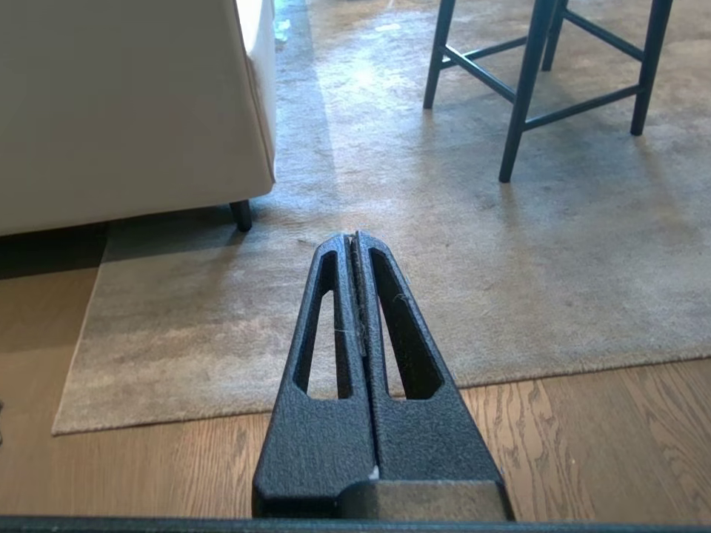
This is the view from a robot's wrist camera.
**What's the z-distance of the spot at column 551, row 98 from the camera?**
Roughly 136.7 cm

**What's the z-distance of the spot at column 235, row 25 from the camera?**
Roughly 71.6 cm

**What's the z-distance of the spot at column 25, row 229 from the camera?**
Roughly 92.7 cm

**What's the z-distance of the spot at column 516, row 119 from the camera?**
Roughly 105.8 cm

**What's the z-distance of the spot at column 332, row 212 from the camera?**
Roughly 112.4 cm

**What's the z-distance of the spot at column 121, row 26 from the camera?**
Roughly 67.6 cm

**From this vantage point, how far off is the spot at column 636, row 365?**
Roughly 84.7 cm

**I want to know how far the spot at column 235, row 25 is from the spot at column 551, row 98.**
Roughly 97.3 cm

